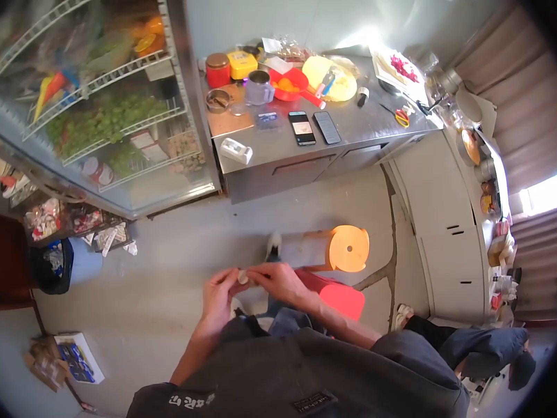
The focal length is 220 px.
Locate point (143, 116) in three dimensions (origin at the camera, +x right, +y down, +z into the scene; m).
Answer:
(-0.407, -0.285, 0.516)

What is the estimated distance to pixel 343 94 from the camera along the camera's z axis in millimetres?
894

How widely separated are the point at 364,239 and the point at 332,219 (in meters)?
0.55

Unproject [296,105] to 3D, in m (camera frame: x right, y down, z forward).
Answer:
(0.089, -0.477, 0.907)

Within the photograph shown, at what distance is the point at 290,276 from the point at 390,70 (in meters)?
1.09

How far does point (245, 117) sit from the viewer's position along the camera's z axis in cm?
79.6

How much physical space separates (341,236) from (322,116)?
0.63 m

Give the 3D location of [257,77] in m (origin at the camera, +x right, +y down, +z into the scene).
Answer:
(-0.072, -0.506, 0.709)

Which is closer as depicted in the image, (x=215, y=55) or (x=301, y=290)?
(x=301, y=290)

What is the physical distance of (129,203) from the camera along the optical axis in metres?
1.03

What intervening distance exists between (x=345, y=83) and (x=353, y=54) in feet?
1.12

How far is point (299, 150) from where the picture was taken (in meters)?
0.81

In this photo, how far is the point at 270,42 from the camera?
780mm

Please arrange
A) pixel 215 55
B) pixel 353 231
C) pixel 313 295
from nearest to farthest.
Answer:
pixel 313 295 → pixel 215 55 → pixel 353 231

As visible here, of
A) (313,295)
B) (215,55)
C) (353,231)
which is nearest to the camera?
(313,295)

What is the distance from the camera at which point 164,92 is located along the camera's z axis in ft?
3.99

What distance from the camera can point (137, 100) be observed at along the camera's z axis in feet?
1.56

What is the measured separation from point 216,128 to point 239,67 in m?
0.30

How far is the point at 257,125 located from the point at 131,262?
4.200 ft

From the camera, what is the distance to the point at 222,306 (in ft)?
1.35

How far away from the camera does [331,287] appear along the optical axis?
1.05 metres

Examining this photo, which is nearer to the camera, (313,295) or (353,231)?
(313,295)

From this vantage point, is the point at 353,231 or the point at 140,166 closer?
the point at 140,166
